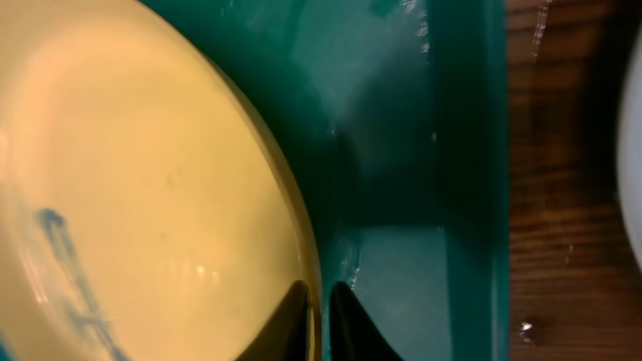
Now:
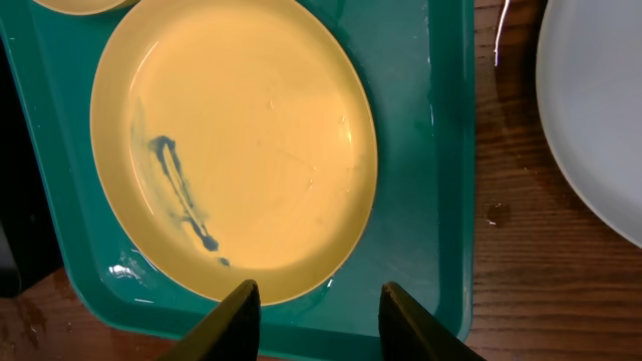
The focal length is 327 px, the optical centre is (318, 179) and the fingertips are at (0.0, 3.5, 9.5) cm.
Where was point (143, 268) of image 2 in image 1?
out of view
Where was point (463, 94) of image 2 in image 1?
[492, 188]
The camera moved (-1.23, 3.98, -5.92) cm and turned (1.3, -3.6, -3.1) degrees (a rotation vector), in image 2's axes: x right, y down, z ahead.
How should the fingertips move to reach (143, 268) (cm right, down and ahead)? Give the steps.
In image 1: out of view, so can't triangulate
Depth by eye ≈ 25.2 cm
Right of the camera = (x − centre x) × depth ÷ focal length = (143 − 318) × 25.2 ÷ 327 = -13.5 cm
Down from the camera = (y − centre y) × depth ÷ focal length = (268 − 179) × 25.2 ÷ 327 = 6.9 cm
From the fingertips = (right, down, depth) − fingertips = (-13.5, 6.9, 25.2) − (0.0, 3.5, 9.5) = (-13.5, 3.4, 15.7) cm
Between the fingers? no
